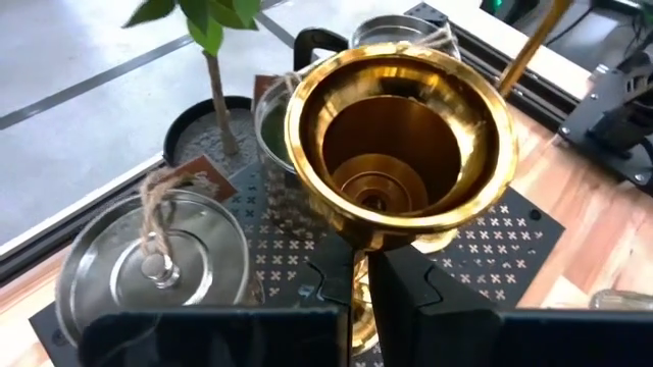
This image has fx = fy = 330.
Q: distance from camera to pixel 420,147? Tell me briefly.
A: 9.5 cm from the camera.
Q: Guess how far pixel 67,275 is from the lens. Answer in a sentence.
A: Its depth is about 13.2 cm.
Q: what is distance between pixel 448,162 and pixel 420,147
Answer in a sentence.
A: They're about 1.0 cm apart.
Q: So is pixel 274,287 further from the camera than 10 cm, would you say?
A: yes
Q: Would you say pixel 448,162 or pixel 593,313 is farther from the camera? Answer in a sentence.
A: It's pixel 448,162.
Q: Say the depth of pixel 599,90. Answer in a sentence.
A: It's 53.9 cm away.
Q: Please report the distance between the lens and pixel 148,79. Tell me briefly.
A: About 168.7 cm from the camera.
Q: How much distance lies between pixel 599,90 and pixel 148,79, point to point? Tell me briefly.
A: Best guess: 183.5 cm.
